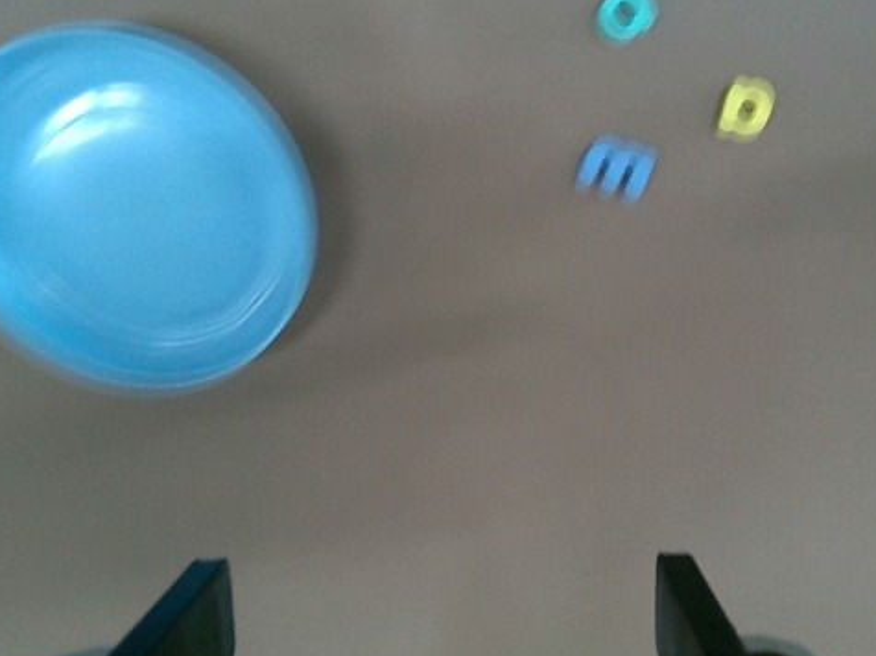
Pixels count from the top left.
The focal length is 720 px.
(1) how far is the blue plate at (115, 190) off the gripper centerline, left or right? No need to be exact.
Solution: 20 cm left.
(2) How far ahead of the fingertips is the blue plate, measured along the gripper's pointing direction? No need to be exact.
Solution: 24 cm.
(3) How should the TCP move vertically in its camera image, up or down, to point straight at the blue plate?
Solution: Up.
